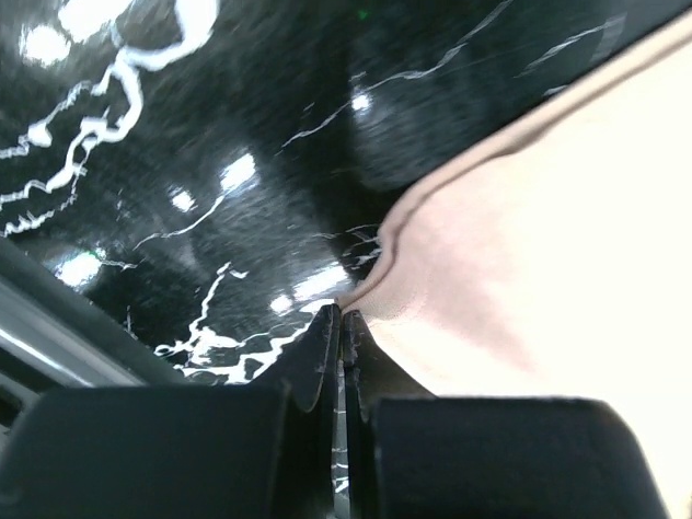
Depth of pixel (433, 362) from the viewer? 220 mm
Please identify which of pixel (451, 355) and pixel (66, 219) is nearest the camera. Pixel (66, 219)
At what distance from the camera does pixel (446, 223) appear? 179 mm
